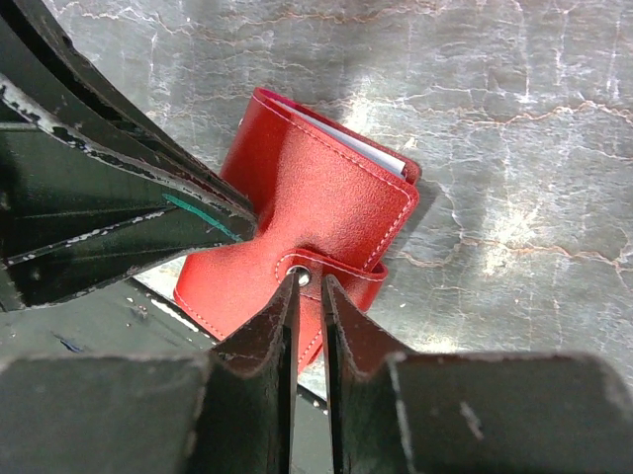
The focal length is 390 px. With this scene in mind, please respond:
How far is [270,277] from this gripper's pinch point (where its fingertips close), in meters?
0.022

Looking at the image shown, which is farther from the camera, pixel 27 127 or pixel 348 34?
pixel 348 34

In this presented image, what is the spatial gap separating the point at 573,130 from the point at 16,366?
0.158m

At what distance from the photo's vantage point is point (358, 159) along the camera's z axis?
0.142 meters

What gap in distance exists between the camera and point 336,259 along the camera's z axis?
15.1 cm

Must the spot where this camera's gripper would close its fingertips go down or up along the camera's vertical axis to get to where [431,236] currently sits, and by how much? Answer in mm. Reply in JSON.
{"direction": "up", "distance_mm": 18}

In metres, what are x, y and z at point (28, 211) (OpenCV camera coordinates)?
(-0.082, -0.008, 0.109)

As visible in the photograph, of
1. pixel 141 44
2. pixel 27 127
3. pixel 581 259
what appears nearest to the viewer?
pixel 27 127

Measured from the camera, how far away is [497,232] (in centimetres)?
14.6

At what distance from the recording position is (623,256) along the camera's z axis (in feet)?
0.438

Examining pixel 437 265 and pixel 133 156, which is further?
pixel 437 265

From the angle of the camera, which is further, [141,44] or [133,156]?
[141,44]

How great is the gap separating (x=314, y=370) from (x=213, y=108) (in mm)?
132

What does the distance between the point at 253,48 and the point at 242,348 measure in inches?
5.25

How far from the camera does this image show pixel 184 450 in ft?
0.101

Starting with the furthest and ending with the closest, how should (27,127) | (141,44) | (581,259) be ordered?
(141,44) > (581,259) > (27,127)

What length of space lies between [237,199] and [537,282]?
0.386ft

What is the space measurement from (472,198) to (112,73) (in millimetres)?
180

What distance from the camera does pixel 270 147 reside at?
0.153 metres

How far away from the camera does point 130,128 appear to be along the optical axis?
0.376 feet

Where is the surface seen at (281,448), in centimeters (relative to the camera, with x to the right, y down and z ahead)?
(-0.6, 4.0, 7.2)

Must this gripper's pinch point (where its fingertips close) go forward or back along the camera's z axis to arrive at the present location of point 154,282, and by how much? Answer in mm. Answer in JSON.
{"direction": "forward", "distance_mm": 60}

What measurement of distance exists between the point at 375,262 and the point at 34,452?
0.413 feet

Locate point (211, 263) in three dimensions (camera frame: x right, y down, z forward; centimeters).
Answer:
(-4.7, 1.1, 17.7)

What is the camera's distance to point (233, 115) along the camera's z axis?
173 millimetres

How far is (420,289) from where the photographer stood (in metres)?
0.160

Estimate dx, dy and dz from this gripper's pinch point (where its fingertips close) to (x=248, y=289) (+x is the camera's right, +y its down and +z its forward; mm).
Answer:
(-27, 5, 21)
